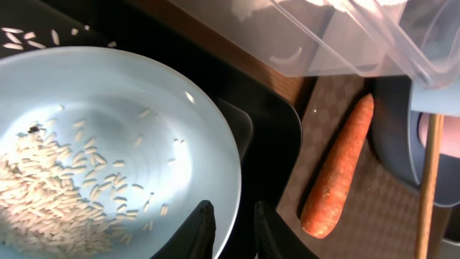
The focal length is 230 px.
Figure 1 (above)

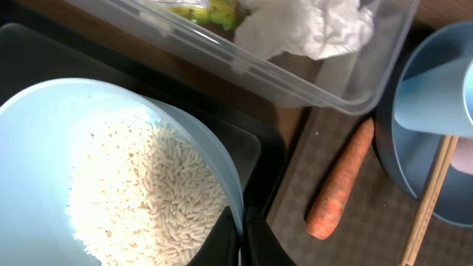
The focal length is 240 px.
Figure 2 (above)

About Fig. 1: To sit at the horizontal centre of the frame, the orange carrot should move left.
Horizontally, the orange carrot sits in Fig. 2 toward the right.
